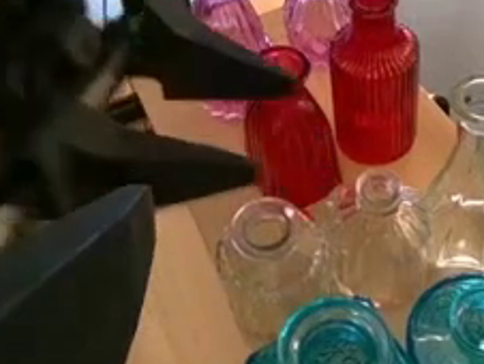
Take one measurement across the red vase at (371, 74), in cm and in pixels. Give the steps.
Real span ≈ 5.3 cm
Edges: (333, 74), (416, 74)
Apparent span = 416 − 333 = 83 px
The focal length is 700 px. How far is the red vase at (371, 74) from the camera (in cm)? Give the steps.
Depth = focal length × real span / apparent span = 700 × 5.3 / 83 = 44.7 cm
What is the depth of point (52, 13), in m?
0.29
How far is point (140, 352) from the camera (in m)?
0.56
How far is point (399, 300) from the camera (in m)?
0.42
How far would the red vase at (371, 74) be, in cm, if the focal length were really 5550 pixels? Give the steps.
Depth = focal length × real span / apparent span = 5550 × 5.3 / 83 = 354.4 cm
